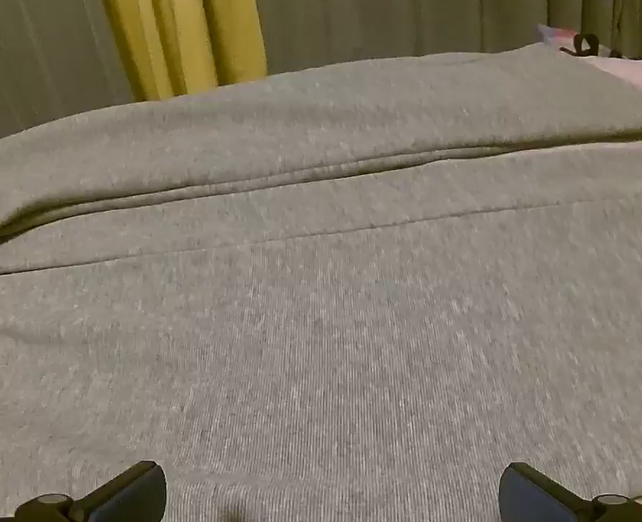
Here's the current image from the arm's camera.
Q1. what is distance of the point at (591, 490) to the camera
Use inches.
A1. 6.2 inches

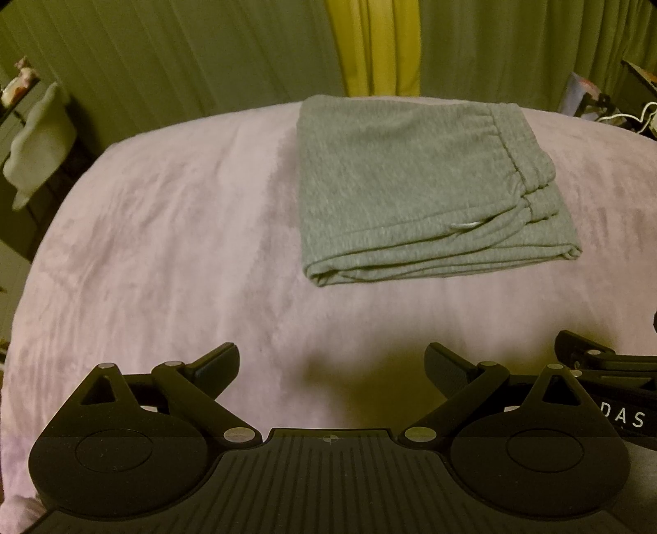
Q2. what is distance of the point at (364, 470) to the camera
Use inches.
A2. 2.1 inches

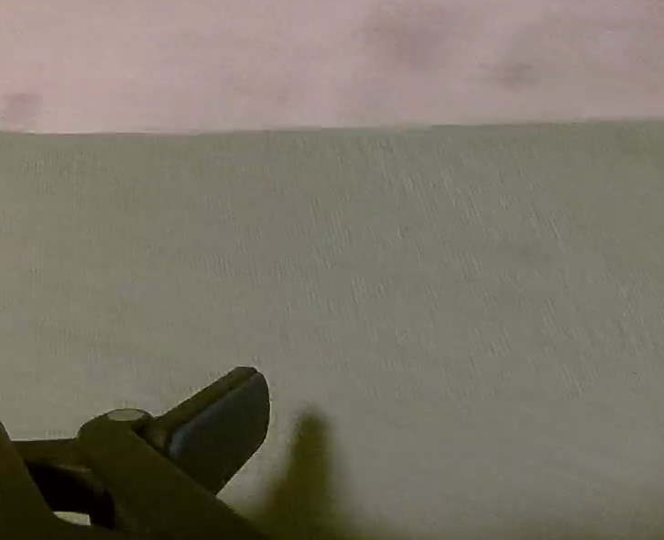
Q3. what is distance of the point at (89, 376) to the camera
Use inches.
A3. 8.1 inches

